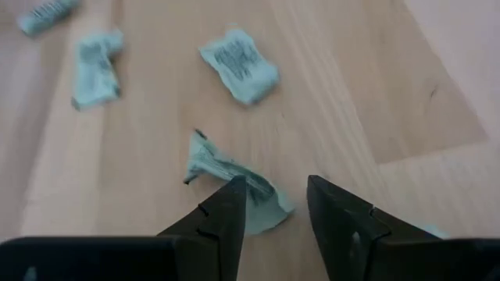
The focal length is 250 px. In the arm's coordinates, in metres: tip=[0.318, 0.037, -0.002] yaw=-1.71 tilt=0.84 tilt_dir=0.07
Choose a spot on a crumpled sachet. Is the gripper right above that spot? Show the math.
Crumpled sachet: pixel (219, 168)
Going straight down, the gripper lands at: (278, 189)
Offset right in the image: about -0.025 m
Offset up in the image: about 0.009 m
Image right, in the arm's axes = (cos(yaw), sin(yaw)) = (cos(-1.71), sin(-1.71)) = (-0.139, -0.990)
Image up, in the arm's axes = (-sin(yaw), cos(yaw)) = (0.990, -0.139)
Move = offset right * image right + offset up * image up = -0.025 * (-0.139, -0.990) + 0.009 * (0.990, -0.139) = (0.012, 0.023) m
Goal = tip + move = (0.318, 0.037) + (0.012, 0.023) = (0.330, 0.060) m
Distance to move = sqrt(0.012^2 + 0.023^2) = 0.026 m
Lined up (within 0.02 m)? 0.026 >= 0.02, so no
